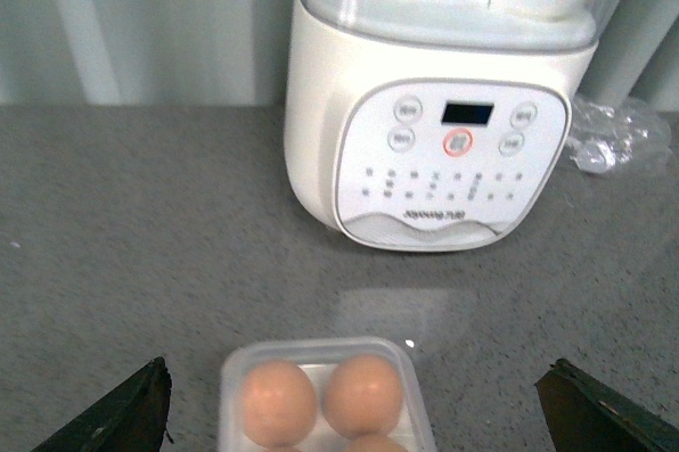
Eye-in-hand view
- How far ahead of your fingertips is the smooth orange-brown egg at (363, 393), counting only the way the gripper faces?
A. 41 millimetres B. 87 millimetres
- B.
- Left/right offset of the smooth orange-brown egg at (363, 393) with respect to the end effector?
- 16 millimetres to the right
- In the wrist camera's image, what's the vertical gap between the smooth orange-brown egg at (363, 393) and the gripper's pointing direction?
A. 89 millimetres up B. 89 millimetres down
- B.
